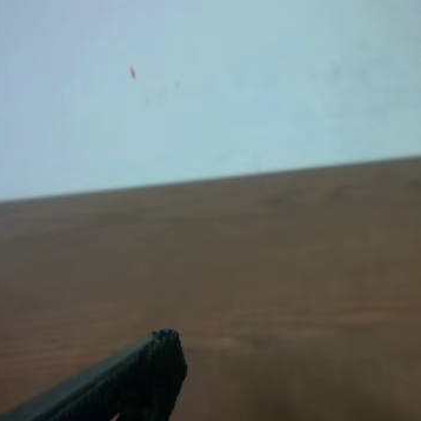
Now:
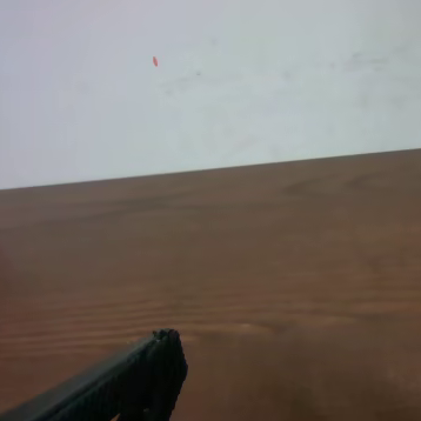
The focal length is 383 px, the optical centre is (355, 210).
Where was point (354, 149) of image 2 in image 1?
[336, 160]
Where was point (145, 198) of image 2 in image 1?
[124, 210]
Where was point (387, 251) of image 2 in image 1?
[368, 260]
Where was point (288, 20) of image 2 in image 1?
[268, 33]
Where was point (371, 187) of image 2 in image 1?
[352, 197]
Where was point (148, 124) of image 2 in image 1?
[127, 135]
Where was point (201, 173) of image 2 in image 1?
[182, 185]
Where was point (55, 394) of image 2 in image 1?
on the gripper
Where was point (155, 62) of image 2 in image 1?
[134, 74]
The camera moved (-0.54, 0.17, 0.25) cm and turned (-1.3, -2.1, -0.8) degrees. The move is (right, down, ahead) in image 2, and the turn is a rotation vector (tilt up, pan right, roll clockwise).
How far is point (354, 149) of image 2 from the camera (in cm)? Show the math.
In image 1: (336, 160)
Lens distortion: small
With the camera's turn undone = (336, 160) rotated by (1.3, 2.1, 0.8) degrees = (351, 151)
Shift in x = 351 − 354 = -3 px, too small to triangulate
Estimated depth ≈ 60.4 cm
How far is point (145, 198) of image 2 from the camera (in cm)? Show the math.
In image 1: (124, 210)
Lens distortion: small
With the camera's turn undone = (124, 210) rotated by (1.3, 2.1, 0.8) degrees = (143, 198)
Shift in x = 143 − 145 = -2 px, too small to triangulate
Estimated depth ≈ 53.4 cm
